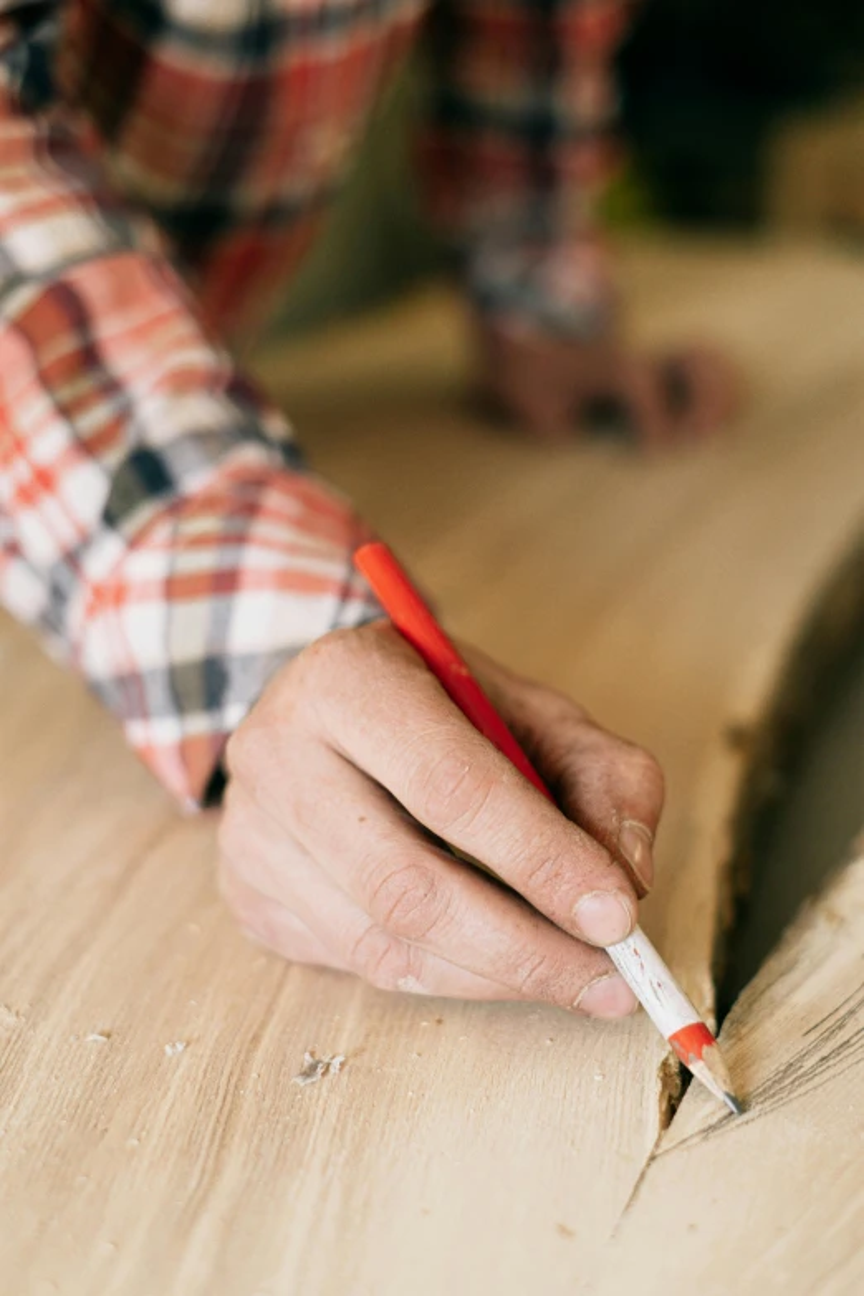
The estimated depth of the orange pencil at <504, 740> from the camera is 464 mm.
